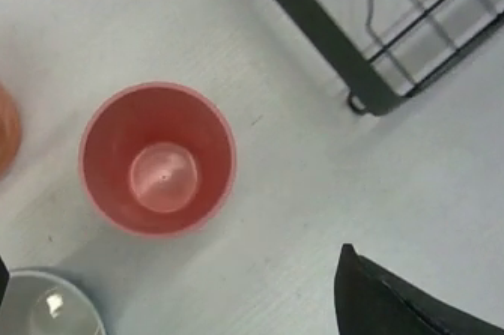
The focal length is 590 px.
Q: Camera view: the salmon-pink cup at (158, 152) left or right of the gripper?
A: Left, I think.
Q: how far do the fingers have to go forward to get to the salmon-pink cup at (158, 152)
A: About 8.0 in along the axis.
